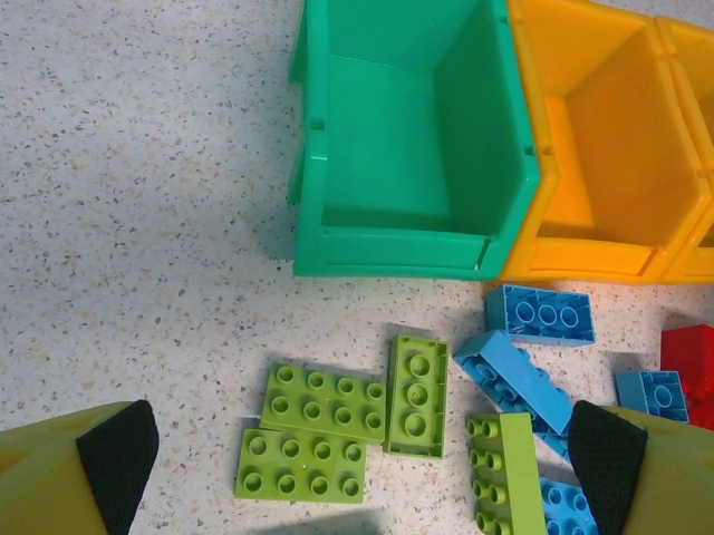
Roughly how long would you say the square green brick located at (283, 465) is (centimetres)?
6.3 cm
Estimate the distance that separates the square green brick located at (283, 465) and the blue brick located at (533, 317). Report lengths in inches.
6.5 in
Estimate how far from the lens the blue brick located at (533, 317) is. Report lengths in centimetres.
26.1 cm
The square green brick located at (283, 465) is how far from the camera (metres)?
0.212 m
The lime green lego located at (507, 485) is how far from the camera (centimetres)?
21.9 cm
